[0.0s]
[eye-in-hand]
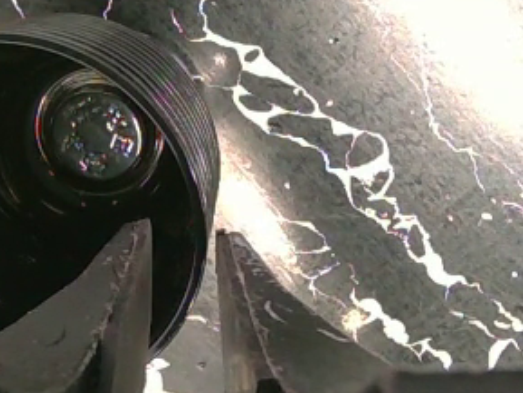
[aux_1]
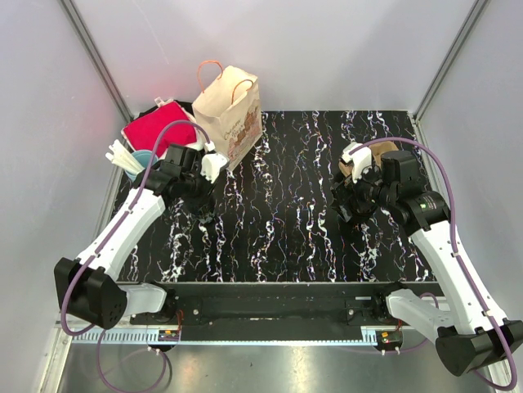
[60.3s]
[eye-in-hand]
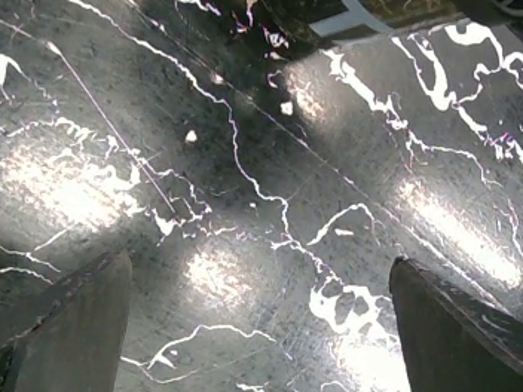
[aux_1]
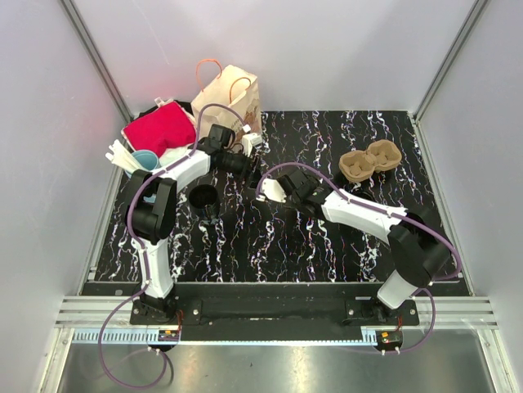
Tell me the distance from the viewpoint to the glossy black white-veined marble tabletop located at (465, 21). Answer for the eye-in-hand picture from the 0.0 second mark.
about 0.285 m
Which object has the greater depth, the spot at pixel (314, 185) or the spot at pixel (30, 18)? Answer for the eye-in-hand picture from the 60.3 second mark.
the spot at pixel (314, 185)
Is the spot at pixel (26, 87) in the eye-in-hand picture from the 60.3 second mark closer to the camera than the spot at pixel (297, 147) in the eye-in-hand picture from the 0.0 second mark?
yes
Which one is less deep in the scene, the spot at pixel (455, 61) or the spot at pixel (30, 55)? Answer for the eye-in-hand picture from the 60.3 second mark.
the spot at pixel (30, 55)
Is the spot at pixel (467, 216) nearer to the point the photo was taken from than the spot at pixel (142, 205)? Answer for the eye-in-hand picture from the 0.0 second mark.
no
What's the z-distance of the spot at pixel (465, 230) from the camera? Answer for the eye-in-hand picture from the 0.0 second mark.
about 0.313 m
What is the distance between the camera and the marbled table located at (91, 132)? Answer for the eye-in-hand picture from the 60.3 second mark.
about 0.212 m
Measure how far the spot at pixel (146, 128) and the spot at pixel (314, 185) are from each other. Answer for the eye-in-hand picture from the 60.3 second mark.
about 0.083 m
